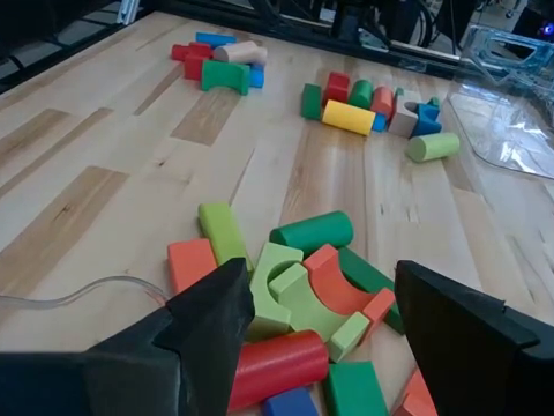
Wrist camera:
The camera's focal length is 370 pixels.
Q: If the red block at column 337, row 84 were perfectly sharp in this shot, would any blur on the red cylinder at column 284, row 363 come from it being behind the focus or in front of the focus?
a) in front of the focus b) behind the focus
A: a) in front of the focus
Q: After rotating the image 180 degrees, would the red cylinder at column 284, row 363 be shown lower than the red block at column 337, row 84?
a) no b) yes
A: a) no
